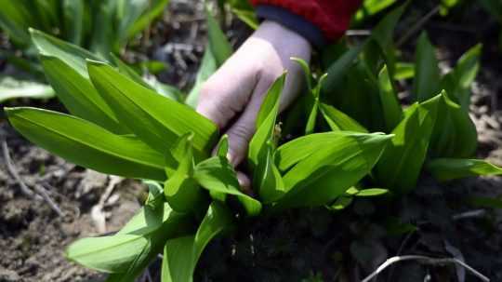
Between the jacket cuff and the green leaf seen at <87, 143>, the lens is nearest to the green leaf.
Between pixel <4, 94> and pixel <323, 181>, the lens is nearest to pixel <323, 181>.
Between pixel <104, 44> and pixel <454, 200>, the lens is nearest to pixel <454, 200>.
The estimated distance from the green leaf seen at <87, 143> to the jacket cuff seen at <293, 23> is 0.30 meters.
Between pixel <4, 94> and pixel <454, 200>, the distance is 0.60 meters.
